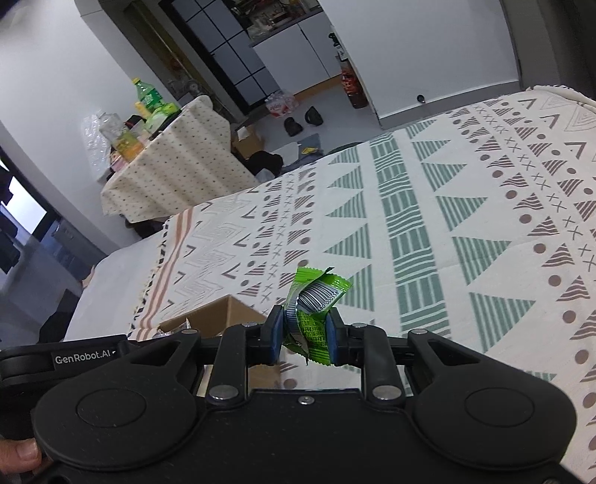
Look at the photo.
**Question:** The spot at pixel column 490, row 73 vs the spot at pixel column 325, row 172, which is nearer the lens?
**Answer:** spot at pixel column 325, row 172

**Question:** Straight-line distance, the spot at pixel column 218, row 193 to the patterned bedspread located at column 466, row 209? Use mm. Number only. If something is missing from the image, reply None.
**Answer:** 789

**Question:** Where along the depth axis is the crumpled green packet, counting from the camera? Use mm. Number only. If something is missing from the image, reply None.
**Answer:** 133

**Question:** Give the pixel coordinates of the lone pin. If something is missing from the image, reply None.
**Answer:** None

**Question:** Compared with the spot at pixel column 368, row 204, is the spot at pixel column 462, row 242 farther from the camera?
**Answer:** No

